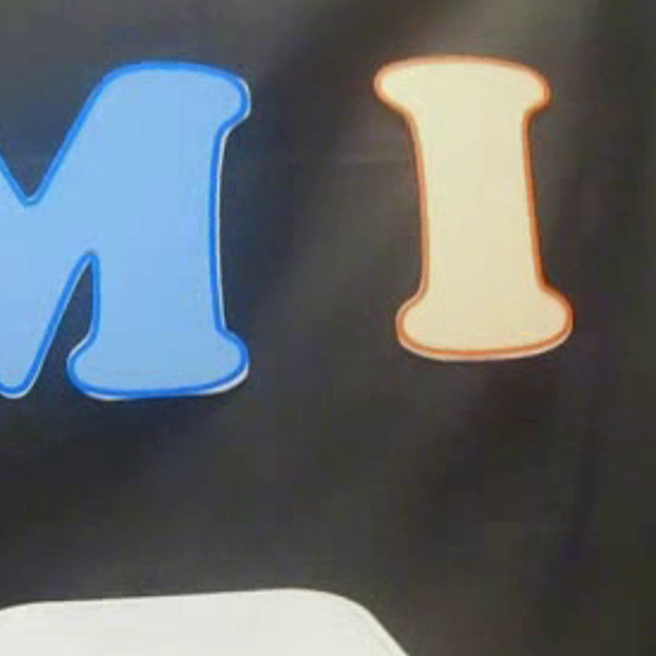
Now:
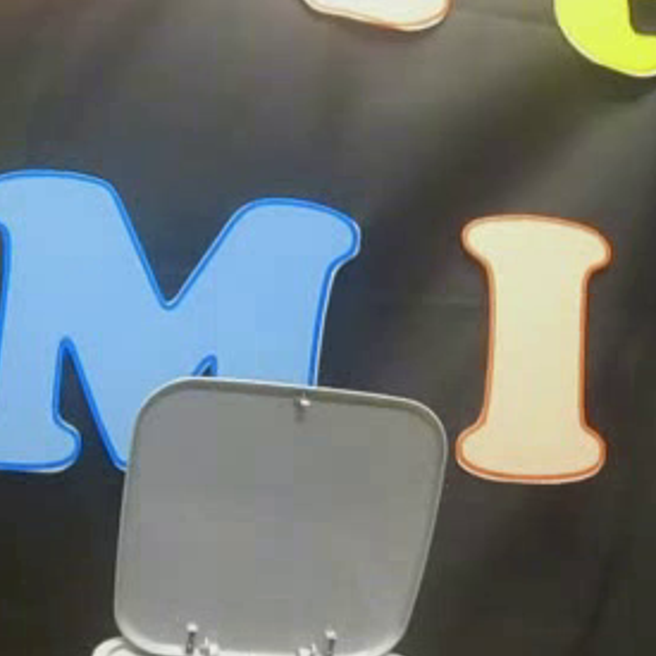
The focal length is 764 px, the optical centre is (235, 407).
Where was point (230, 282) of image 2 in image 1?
[99, 163]
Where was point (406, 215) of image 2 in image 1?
[303, 67]
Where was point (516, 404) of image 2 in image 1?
[460, 268]
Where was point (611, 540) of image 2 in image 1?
[589, 418]
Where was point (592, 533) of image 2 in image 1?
[567, 411]
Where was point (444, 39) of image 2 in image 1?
out of view
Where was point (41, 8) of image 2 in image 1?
out of view
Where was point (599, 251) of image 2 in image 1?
[537, 90]
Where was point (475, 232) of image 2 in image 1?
[389, 78]
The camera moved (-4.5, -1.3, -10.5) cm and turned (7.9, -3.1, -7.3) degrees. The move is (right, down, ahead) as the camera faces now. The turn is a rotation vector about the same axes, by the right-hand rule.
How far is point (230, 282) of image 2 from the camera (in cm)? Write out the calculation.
In image 1: (99, 163)
Lens distortion: too large to triangulate
Estimated depth ≈ 67.3 cm
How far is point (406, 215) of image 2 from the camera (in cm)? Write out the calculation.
In image 1: (303, 67)
Lens distortion: too large to triangulate
Estimated depth ≈ 69.6 cm
